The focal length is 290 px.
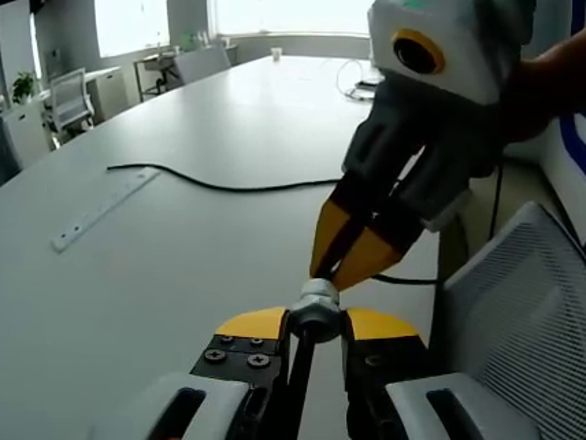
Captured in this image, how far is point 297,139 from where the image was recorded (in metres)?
0.697

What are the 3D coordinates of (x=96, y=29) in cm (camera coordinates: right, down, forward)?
(-341.2, -297.9, 322.8)

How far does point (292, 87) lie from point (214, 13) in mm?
2272

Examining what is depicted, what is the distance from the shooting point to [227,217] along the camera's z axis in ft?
1.552

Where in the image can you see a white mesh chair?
(529, 300)

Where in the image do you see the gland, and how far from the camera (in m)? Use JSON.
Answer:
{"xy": [316, 306], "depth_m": 0.116}

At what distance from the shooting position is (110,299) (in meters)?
0.337

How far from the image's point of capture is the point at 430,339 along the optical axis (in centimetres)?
28.8

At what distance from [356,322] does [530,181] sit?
2675mm

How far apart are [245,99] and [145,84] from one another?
9.781 ft

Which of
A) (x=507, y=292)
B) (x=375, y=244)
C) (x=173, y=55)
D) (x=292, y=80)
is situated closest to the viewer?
(x=375, y=244)

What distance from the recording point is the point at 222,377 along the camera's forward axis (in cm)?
7.1

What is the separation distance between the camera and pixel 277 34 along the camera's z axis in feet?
7.533

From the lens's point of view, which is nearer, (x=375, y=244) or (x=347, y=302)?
(x=375, y=244)

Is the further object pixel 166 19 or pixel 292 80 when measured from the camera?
pixel 166 19

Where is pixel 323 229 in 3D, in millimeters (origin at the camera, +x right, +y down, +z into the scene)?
(19, 6, 184)

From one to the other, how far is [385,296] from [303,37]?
254.1 centimetres

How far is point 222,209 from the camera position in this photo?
488mm

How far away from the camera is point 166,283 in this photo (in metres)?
0.365
